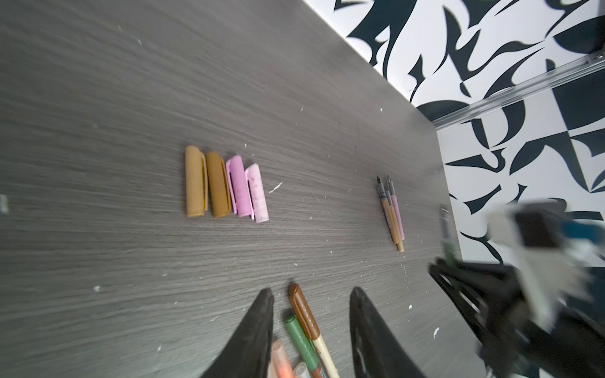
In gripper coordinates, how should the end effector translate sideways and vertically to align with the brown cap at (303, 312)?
left: 0.2 inches / down: 5.1 inches

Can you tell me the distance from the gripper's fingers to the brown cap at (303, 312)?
6.0 inches

